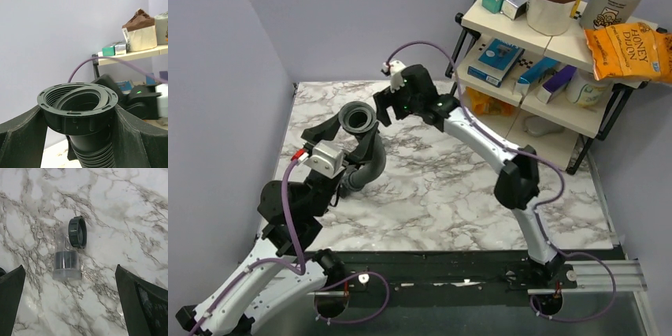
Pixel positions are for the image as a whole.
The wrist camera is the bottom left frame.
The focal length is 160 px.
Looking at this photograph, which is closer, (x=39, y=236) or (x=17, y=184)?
(x=39, y=236)

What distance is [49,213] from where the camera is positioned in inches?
15.10

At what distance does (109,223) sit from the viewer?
14.52 inches

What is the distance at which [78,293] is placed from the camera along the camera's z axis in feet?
1.115

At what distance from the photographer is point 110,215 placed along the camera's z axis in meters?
0.373

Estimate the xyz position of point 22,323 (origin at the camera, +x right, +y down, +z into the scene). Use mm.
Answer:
(-132, 152, 334)

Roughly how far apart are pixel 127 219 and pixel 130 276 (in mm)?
277

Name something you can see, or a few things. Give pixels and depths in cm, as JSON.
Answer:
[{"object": "black collar", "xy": [78, 231], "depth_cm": 31.1}, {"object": "fitting", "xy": [66, 261], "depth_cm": 30.9}]

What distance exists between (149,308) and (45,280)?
11.60 inches

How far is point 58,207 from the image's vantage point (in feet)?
1.263

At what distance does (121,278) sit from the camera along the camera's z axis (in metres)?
0.132

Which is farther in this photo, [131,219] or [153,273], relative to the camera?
[131,219]

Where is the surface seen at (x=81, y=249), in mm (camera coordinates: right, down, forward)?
(-6, -6, 359)

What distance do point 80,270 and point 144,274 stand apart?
13.4 cm

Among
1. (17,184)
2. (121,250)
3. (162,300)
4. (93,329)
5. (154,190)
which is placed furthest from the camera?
(17,184)

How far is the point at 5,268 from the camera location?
361 millimetres

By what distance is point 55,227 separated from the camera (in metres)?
0.374
